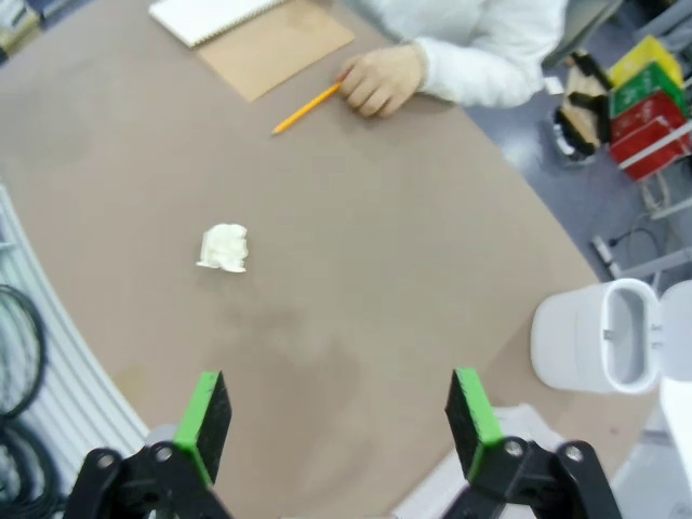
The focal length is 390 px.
[request] Between point (577, 500) and point (355, 471), how much farther out is the latter?
[reply] 34.3 cm
[request] From this vantage point, how far off is point (267, 120)?
[reply] 47.7 cm
[request] How far would I have to move to get from point (355, 471) to point (556, 27) in a straight line?
[reply] 66.4 cm
